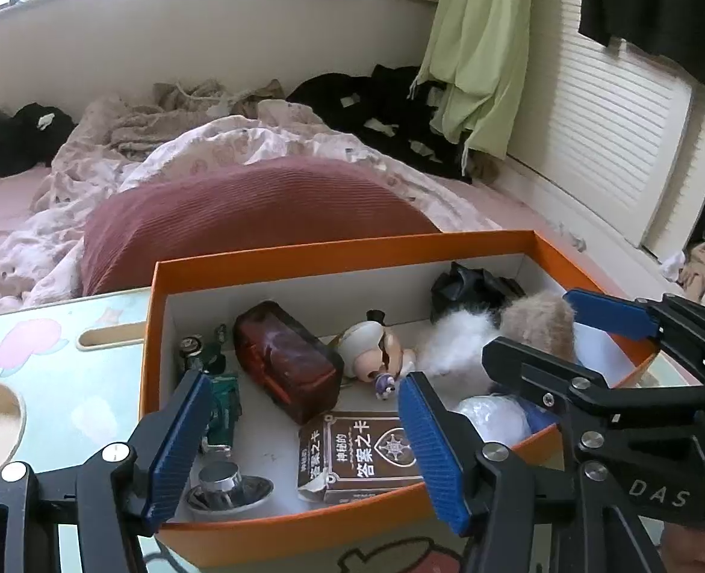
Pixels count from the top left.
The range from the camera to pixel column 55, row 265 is 372 millimeters.
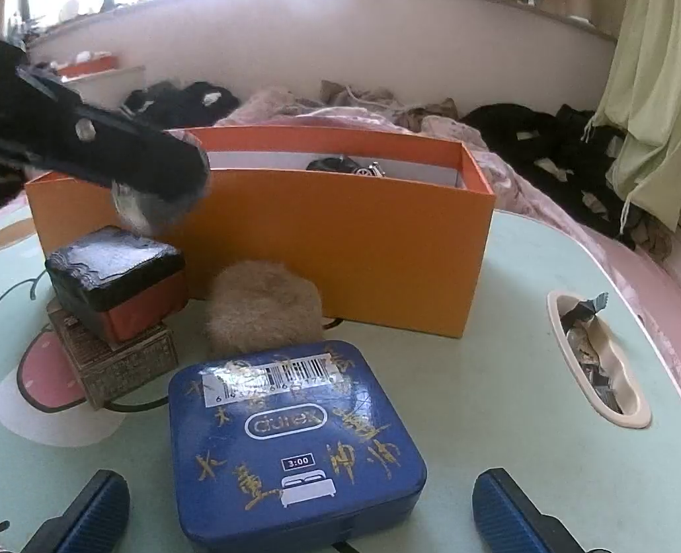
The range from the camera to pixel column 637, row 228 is 848 millimeters.
